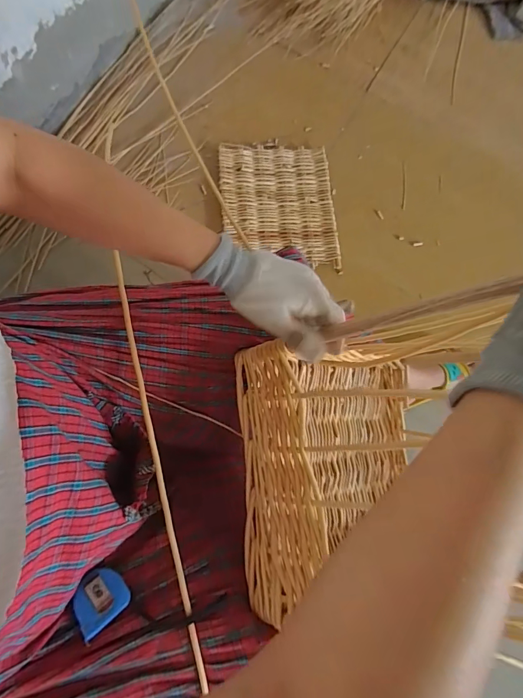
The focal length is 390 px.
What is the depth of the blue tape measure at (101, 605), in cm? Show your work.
Edges: (76, 621), (122, 577)
Actual size ≈ 6.8 cm
Size in pixels = sqrt((122 - 76)^2 + (621 - 577)^2) = 64 px
Depth = focal length * actual size / size in pixels = 390 * 6.8 / 64 = 41.4 cm
